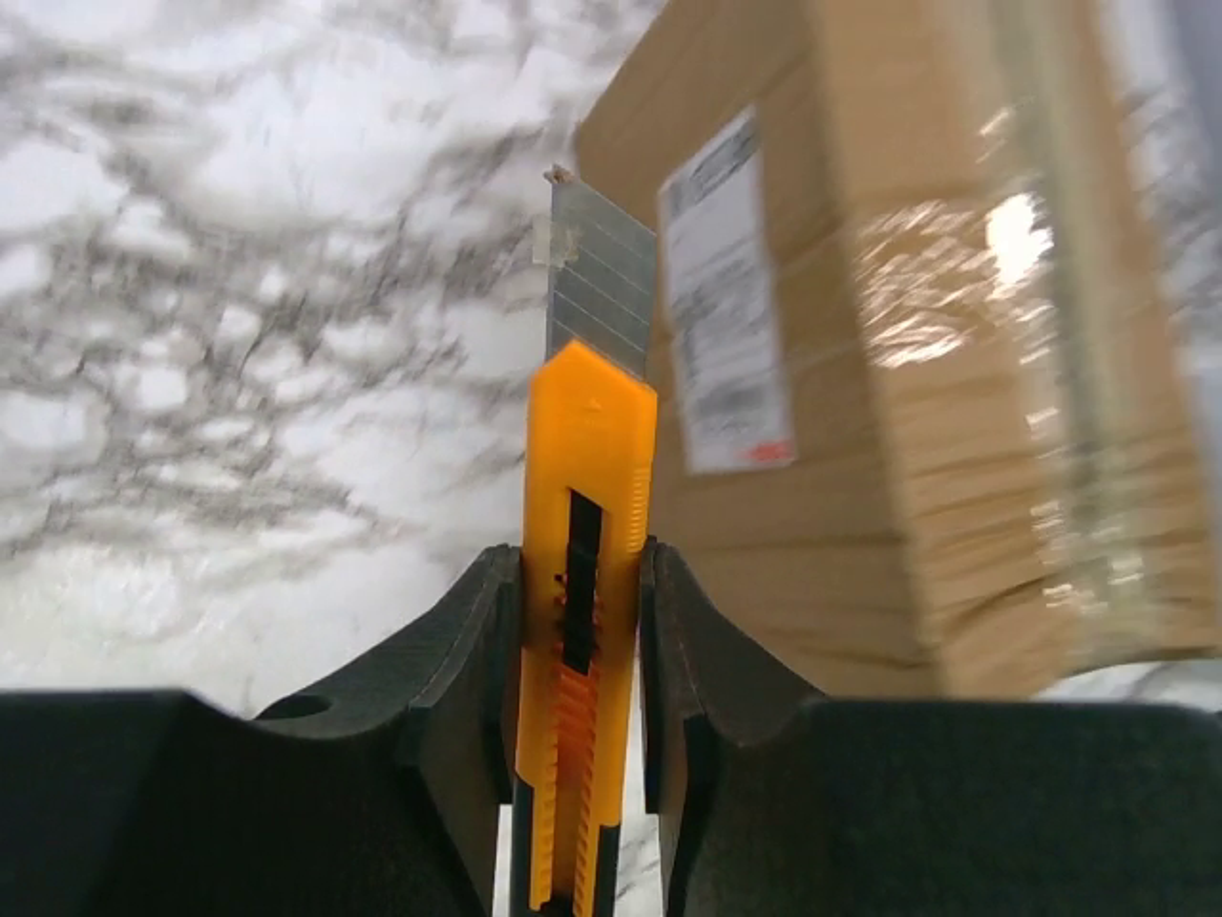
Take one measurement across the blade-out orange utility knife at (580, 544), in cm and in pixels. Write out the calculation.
True size ≈ 2.2 cm
Endpoints: (524, 542), (642, 547)
Size in pixels = √((642 - 524)² + (547 - 542)²) = 118 px
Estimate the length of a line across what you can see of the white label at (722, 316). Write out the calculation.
True size ≈ 12.4 cm
Endpoints: (702, 148), (741, 468)
Size in pixels = √((741 - 702)² + (468 - 148)²) = 322 px
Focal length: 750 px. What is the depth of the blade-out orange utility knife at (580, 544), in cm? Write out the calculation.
Depth = focal length × true size / size in pixels = 750 × 2.2 / 118 = 14.0 cm
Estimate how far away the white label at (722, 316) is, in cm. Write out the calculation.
Depth = focal length × true size / size in pixels = 750 × 12.4 / 322 = 28.9 cm
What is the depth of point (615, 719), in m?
0.149
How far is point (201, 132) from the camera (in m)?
0.347
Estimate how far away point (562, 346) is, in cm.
13.3
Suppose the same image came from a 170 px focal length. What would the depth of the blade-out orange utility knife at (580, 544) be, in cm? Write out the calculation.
Depth = focal length × true size / size in pixels = 170 × 2.2 / 118 = 3.2 cm
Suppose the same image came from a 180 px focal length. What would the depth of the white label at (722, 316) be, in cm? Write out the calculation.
Depth = focal length × true size / size in pixels = 180 × 12.4 / 322 = 6.9 cm
